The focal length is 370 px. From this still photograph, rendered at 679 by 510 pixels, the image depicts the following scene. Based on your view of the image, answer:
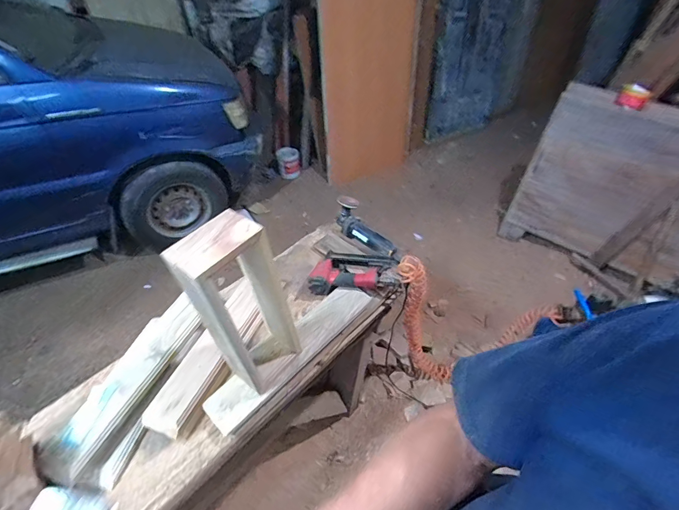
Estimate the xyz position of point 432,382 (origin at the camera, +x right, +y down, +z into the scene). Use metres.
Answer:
(0.400, 0.549, 1.593)

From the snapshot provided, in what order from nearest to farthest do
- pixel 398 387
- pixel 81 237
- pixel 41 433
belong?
pixel 41 433, pixel 398 387, pixel 81 237

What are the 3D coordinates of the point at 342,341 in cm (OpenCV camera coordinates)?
(0.9, 24.3, 103.7)

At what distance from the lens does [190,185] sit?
7.609 feet

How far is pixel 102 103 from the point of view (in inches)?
74.69

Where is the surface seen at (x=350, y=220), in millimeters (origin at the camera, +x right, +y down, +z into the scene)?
(38, -121, 1286)

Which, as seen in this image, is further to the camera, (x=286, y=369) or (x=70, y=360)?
(x=70, y=360)

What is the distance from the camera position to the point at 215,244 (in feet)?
2.120

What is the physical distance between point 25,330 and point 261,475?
157.8 centimetres

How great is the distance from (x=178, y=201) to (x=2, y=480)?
6.080 ft

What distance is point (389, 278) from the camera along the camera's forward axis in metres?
1.082

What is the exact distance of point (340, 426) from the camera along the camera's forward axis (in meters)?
1.417

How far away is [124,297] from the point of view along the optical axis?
220.7 cm

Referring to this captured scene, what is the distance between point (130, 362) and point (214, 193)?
1.688 m

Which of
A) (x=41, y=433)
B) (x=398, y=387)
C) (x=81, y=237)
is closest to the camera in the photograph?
(x=41, y=433)

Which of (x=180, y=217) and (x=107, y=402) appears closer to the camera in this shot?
(x=107, y=402)

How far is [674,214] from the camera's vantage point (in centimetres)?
214.0

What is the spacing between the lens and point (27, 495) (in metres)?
0.710

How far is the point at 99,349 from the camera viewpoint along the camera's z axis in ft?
6.453

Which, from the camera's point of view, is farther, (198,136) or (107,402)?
(198,136)

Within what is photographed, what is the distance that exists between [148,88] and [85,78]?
28.6cm

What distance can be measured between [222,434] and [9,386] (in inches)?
66.07

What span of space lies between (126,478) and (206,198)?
6.124 feet
